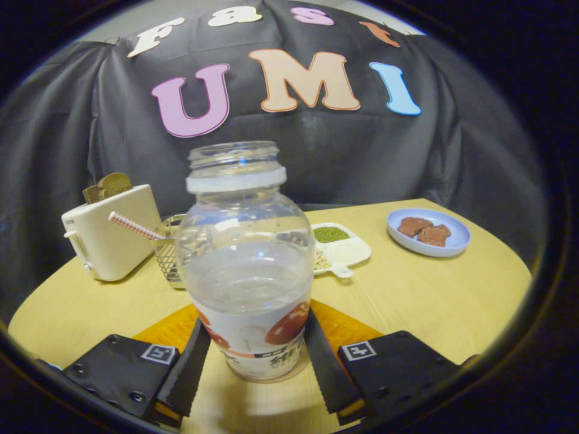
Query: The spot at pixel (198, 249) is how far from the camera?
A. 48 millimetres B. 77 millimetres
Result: B.
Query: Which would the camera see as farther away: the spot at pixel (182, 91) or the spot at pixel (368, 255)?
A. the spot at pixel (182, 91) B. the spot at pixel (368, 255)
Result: A.
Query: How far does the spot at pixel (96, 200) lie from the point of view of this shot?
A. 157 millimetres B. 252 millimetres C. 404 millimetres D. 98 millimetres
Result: B.
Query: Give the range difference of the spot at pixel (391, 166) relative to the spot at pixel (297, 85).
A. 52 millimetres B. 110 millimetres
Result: B.
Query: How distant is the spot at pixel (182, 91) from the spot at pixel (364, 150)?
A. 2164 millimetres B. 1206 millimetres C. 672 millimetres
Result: C.
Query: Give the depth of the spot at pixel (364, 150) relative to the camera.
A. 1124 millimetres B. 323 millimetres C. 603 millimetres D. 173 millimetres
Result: C.
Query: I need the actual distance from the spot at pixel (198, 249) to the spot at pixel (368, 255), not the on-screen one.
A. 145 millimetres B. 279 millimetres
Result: B.
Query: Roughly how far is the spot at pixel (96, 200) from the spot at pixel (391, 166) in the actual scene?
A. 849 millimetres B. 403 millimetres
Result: A.
